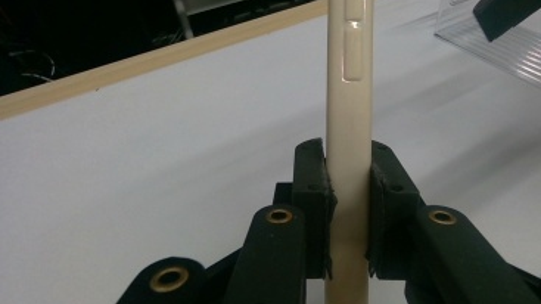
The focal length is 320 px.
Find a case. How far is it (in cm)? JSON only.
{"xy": [348, 117], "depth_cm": 8.8}
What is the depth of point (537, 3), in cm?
17.8
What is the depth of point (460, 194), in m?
0.216
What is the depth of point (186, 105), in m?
0.304
